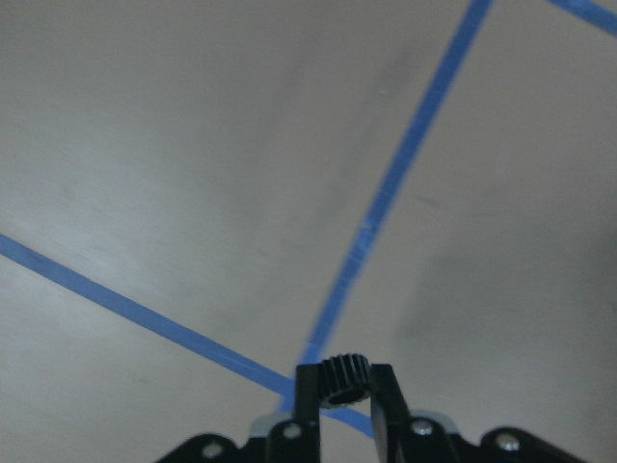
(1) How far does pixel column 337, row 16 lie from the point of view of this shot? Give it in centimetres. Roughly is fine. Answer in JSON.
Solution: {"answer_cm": 22}
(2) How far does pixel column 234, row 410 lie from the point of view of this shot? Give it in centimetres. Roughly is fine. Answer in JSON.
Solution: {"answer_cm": 24}
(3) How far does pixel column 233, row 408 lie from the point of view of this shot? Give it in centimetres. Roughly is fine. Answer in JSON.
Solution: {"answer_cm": 24}
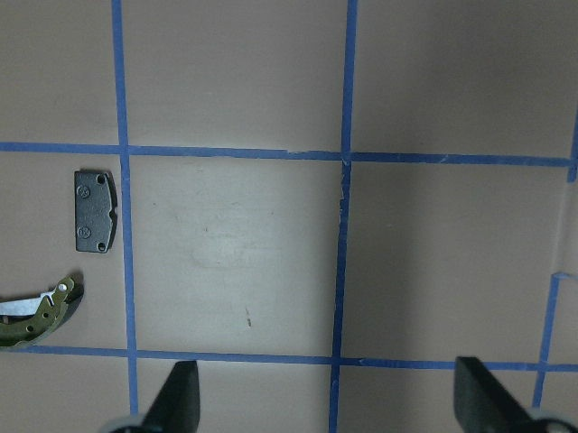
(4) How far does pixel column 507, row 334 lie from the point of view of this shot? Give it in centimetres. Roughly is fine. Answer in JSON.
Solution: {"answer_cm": 48}
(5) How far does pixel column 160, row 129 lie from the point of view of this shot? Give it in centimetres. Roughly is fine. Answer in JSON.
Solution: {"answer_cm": 45}
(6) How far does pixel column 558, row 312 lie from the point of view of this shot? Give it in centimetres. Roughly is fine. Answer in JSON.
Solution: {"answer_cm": 48}
